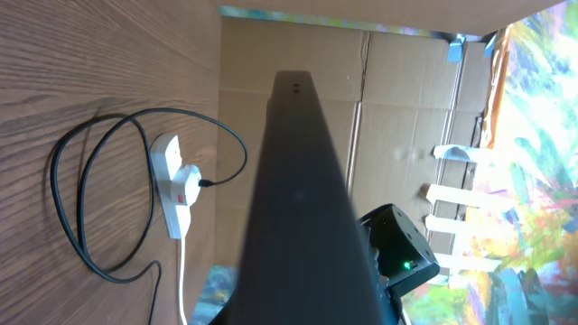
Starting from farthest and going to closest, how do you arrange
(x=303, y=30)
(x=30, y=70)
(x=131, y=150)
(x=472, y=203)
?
(x=472, y=203) > (x=303, y=30) > (x=131, y=150) > (x=30, y=70)

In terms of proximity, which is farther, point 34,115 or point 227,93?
point 227,93

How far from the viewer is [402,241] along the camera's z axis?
237mm

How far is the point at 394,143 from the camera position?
3.186 feet

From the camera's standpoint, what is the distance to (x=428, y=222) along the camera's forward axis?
103.5 cm

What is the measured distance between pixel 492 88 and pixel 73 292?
1157 mm

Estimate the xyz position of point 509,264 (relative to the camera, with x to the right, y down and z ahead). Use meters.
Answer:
(0.825, 0.383, 1.089)

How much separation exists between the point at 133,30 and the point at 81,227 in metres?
0.241

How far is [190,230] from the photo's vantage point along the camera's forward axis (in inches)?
26.58

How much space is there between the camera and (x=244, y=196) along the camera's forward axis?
96.9cm

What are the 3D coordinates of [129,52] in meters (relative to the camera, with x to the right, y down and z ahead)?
(-0.195, -0.134, 0.355)

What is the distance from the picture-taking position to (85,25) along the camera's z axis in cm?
27.3

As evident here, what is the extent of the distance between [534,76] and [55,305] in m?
1.288

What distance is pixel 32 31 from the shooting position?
21.7 cm

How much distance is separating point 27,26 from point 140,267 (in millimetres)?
333

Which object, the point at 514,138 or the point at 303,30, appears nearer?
the point at 303,30

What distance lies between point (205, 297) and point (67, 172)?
0.919 metres

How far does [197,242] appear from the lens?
75.2 cm

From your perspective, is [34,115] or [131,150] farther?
[131,150]

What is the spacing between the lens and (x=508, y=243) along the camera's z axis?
107.0 cm

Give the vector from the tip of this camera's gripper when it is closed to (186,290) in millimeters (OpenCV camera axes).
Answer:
(-237, 260, 577)

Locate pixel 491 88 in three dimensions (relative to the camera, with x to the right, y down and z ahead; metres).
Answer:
(0.658, -0.244, 0.947)

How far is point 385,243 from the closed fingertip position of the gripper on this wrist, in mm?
169

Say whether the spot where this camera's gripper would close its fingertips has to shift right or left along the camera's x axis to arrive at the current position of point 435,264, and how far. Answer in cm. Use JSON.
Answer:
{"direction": "right", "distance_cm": 12.8}

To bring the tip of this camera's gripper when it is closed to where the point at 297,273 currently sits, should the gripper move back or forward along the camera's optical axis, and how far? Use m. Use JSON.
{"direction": "back", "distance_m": 0.045}

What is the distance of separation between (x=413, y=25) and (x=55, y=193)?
3.017 feet

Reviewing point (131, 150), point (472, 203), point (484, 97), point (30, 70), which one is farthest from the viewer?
point (472, 203)
